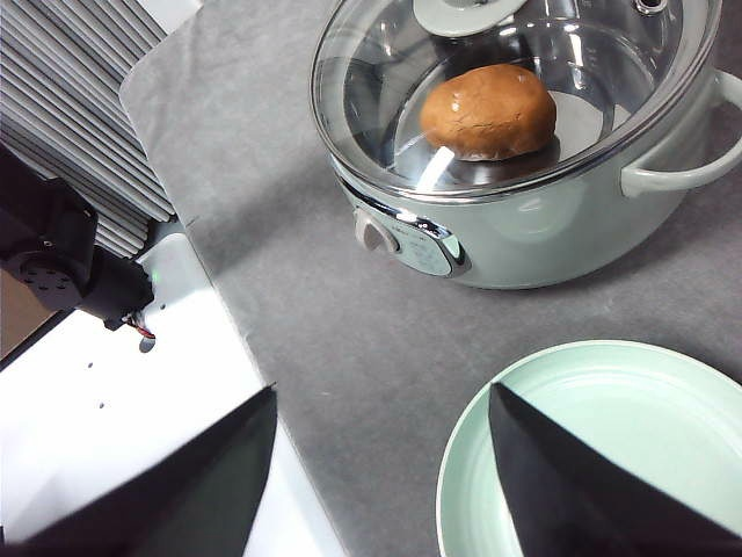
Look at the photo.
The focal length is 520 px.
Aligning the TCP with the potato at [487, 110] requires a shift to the right.
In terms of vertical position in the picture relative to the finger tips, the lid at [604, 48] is further up.
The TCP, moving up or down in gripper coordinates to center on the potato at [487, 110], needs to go 0.05 meters up.
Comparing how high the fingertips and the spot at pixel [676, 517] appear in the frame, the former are higher.
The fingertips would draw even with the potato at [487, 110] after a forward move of 0.25 meters.
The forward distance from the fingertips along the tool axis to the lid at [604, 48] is 0.30 meters.
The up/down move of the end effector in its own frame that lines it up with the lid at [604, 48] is 0.09 meters up.
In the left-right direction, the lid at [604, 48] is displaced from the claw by 0.16 meters right.
